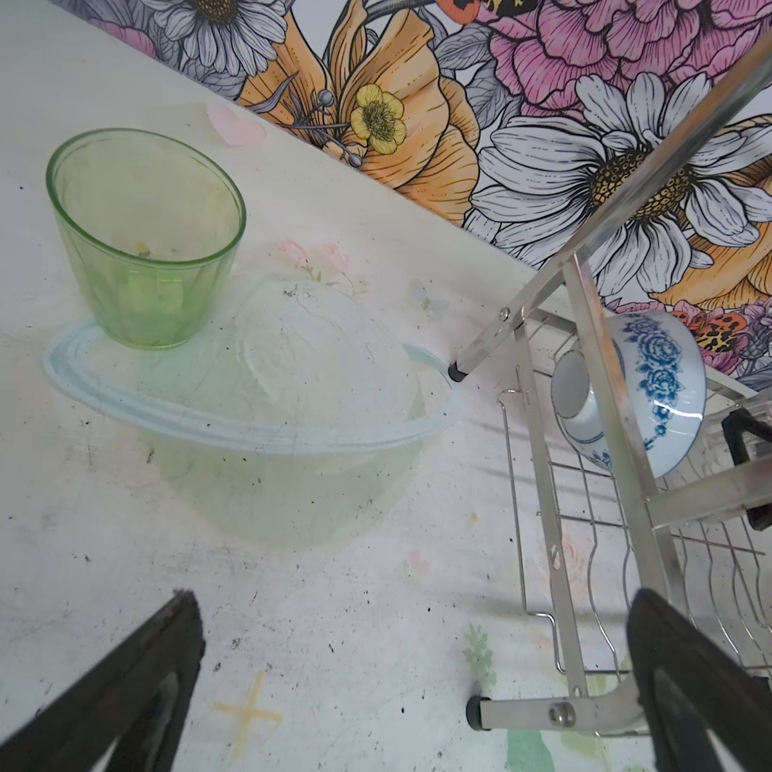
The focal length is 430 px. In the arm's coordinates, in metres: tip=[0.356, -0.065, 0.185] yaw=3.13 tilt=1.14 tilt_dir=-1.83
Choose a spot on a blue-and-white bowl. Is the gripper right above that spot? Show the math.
Blue-and-white bowl: at (653, 341)
Spot straight below the gripper: (250, 669)
Error right in the image ≈ 0.188 m
Error up in the image ≈ 0.161 m
Image right, in the arm's axes = (cos(yaw), sin(yaw)) = (cos(3.13), sin(3.13)) = (-1.000, 0.012)
Image up, in the arm's axes = (-sin(yaw), cos(yaw)) = (-0.012, -1.000)
Move = error right × image right + error up × image up = 0.188 × (-1.000, 0.012) + 0.161 × (-0.012, -1.000) = (-0.190, -0.159) m
New position = tip + move = (0.356, -0.065) + (-0.190, -0.159) = (0.166, -0.224) m
Length of the move = √((-0.190)² + (-0.159)²) = 0.248 m
Lined up (within 0.02 m)? 0.248 ≥ 0.02, so no
